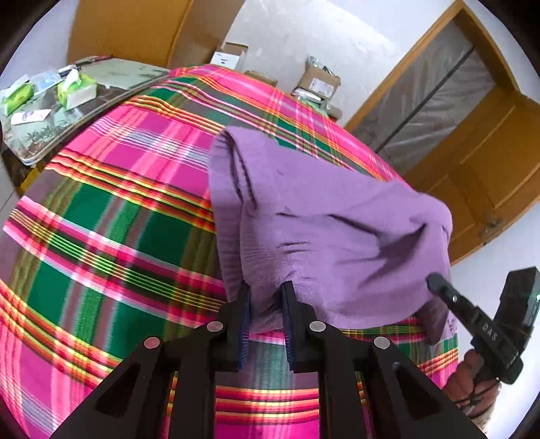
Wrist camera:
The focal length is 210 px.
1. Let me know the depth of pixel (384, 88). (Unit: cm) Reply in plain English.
Looking through the camera, pixel (384, 88) is about 90.4 cm away.
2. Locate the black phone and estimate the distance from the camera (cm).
I don't see a black phone.
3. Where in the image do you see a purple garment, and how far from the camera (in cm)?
(320, 230), 18.7 cm
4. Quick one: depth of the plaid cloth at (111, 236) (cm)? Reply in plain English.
The camera sees the plaid cloth at (111, 236) at a depth of 12.4 cm.
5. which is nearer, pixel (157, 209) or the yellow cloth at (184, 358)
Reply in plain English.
This image doesn't seem to have a yellow cloth in it.
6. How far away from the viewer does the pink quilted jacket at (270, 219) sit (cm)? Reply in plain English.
I can't find the pink quilted jacket in this picture.
